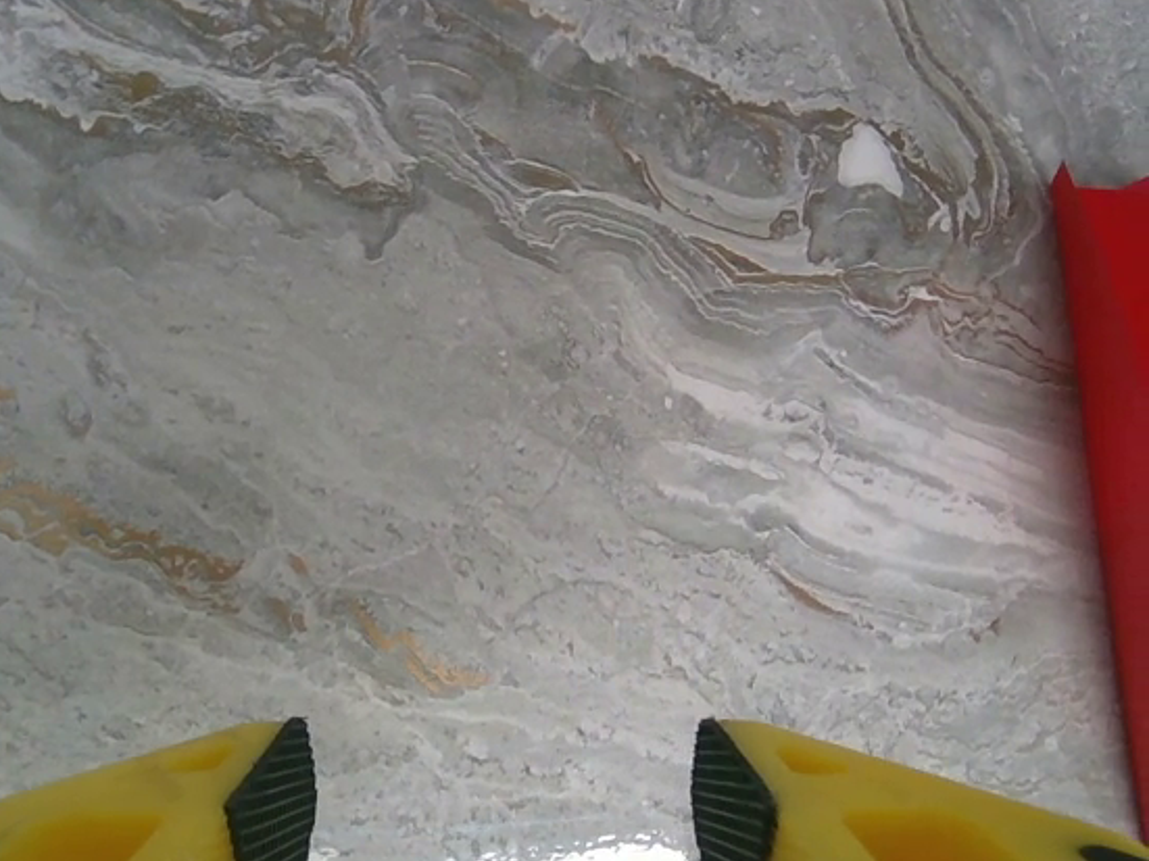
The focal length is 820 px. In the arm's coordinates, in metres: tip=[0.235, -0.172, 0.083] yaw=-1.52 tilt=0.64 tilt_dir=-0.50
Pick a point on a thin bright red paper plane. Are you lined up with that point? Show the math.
Thin bright red paper plane: pixel (1099, 222)
Spot straight below the gripper: (369, 669)
Gap right in the image ≈ 0.197 m
Gap up in the image ≈ 0.110 m
Image right, in the arm's axes = (cos(yaw), sin(yaw)) = (cos(-1.52), sin(-1.52)) = (0.051, -0.999)
Image up, in the arm's axes = (-sin(yaw), cos(yaw)) = (0.999, 0.051)
Move = gap right · image right + gap up · image up = 0.197 · (0.051, -0.999) + 0.110 · (0.999, 0.051) = (0.120, -0.191) m
Goal = tip + move = (0.235, -0.172) + (0.120, -0.191) = (0.355, -0.363) m
Length of the move = √(0.120² + (-0.191)²) = 0.226 m
Lined up (within 0.02 m)? 0.226 ≥ 0.02, so no
